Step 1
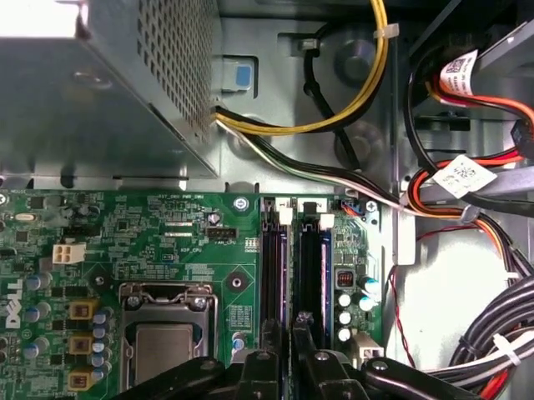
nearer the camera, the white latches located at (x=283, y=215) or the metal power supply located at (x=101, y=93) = metal power supply
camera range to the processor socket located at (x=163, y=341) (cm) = 17.4
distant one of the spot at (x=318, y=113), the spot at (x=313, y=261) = spot at (x=318, y=113)
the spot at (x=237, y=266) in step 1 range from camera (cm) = 18.3
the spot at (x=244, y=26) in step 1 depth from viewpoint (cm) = 20.0
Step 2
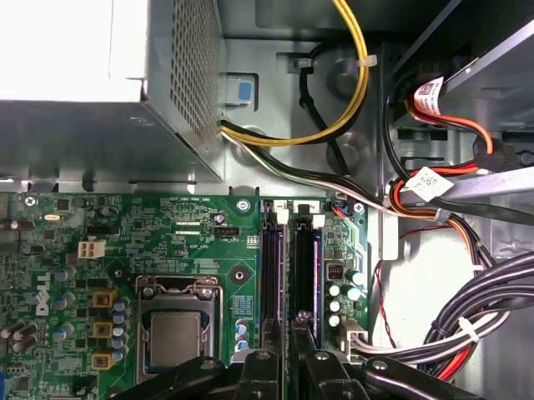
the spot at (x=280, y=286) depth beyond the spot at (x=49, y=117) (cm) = 11.8
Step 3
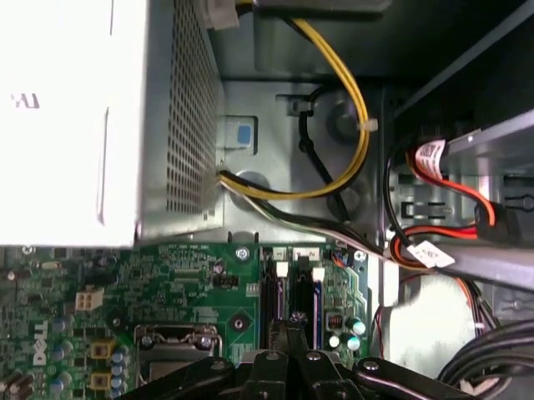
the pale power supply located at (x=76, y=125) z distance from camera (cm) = 6.6
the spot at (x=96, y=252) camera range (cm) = 20.3
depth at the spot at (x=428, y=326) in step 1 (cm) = 19.7
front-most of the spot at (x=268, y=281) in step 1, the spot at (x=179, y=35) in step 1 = spot at (x=179, y=35) in step 1
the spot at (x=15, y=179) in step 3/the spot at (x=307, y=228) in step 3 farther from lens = spot at (x=307, y=228) in step 3
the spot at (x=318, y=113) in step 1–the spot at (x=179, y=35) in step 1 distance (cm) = 11.7
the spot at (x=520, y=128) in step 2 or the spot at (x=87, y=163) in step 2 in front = spot at (x=87, y=163) in step 2
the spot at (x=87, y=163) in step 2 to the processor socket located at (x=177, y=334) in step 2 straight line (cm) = 11.2
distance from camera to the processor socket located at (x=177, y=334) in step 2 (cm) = 19.7
